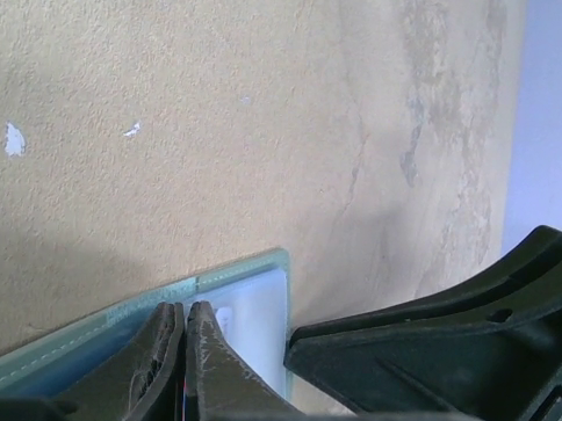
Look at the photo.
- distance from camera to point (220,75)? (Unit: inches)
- It's about 6.7 inches away.
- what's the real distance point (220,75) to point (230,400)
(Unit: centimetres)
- My estimate is 12.1 centimetres.
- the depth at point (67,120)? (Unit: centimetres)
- 12.0 centimetres or so.
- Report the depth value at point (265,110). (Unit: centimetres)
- Its depth is about 19.4 centimetres.
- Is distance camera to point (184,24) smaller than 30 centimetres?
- yes
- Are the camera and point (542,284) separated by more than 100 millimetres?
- yes
